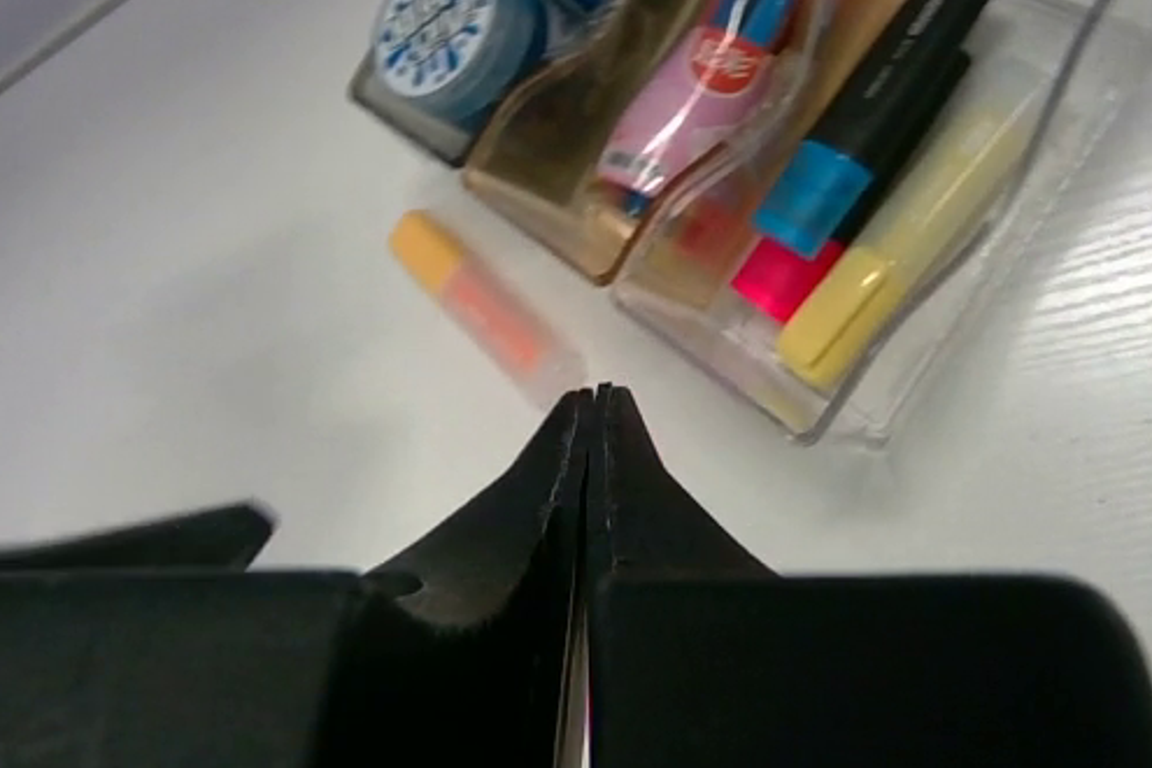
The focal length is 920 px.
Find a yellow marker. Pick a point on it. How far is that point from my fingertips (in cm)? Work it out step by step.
Where the fingertips would meet: pixel (598, 409), depth ≈ 14.9 cm
Yellow marker: pixel (955, 180), depth ≈ 27.7 cm
Forward = object depth - fingertip depth = 27.7 - 14.9 = 12.8 cm
Right of the fingertips ≈ 10.3 cm
Down from the fingertips ≈ -5.2 cm
Distance = √(forward² + right² + down²) = √(12.8² + 10.3² + (-5.2)²) = 17.2 cm
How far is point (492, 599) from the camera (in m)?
0.068
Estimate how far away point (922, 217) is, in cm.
27.7
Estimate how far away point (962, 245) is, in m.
0.284
